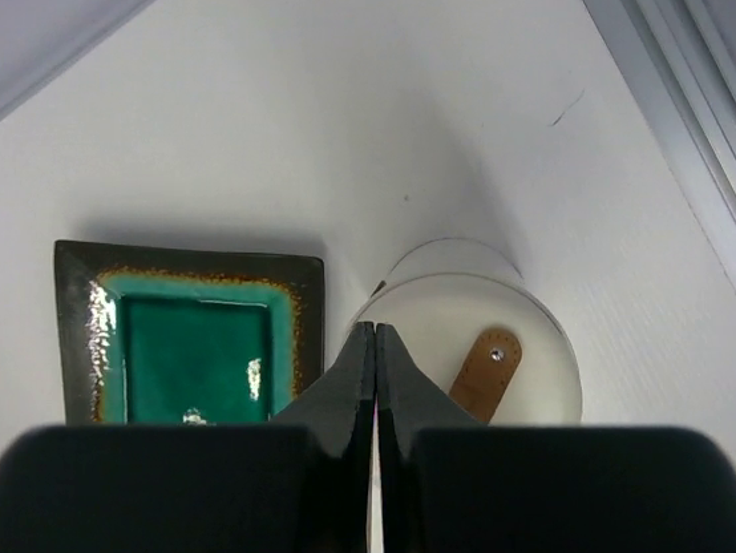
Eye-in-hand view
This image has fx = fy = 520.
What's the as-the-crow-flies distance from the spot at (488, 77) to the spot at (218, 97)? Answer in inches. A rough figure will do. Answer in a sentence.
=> They're about 7 in apart.
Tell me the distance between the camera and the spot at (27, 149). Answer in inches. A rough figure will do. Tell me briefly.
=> Close to 16 in.
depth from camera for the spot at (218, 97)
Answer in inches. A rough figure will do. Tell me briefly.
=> Close to 14 in.
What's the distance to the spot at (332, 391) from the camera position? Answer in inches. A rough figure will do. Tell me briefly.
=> Close to 4 in.
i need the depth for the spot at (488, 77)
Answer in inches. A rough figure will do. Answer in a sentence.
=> The spot at (488, 77) sits about 13 in away.
